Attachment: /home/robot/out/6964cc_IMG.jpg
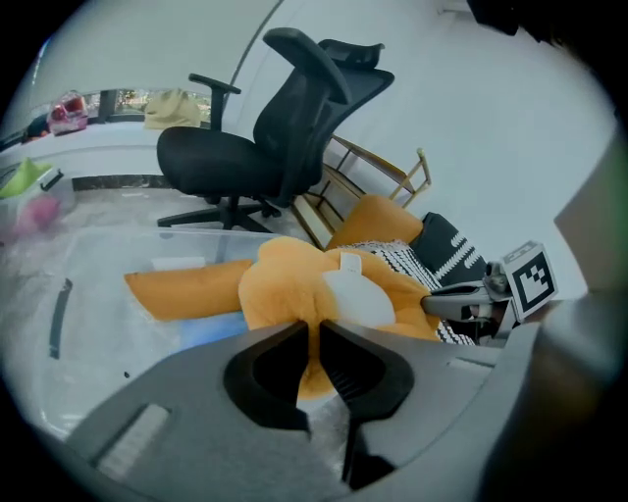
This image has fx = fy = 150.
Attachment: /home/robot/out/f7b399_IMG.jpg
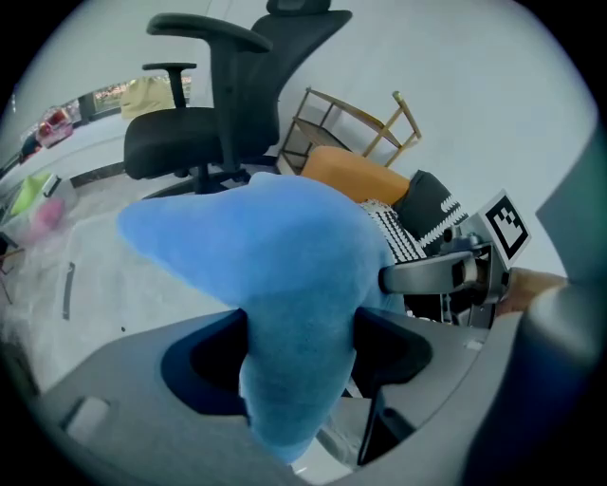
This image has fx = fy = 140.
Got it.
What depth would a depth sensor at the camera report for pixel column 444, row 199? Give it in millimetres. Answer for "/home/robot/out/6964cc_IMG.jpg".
680 mm
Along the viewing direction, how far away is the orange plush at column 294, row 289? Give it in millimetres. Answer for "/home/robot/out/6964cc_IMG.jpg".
107 mm
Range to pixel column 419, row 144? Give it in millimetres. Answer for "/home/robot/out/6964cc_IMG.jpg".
732 mm
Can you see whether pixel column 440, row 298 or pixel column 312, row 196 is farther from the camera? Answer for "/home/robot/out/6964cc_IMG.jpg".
pixel column 312, row 196
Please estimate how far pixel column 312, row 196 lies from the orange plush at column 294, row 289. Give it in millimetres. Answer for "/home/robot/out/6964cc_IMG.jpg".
1164 mm
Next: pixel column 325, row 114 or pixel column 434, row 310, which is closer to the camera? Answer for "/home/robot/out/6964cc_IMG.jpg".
pixel column 434, row 310
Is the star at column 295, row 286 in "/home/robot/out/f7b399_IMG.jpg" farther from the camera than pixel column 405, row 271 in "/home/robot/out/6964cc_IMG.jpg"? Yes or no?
no
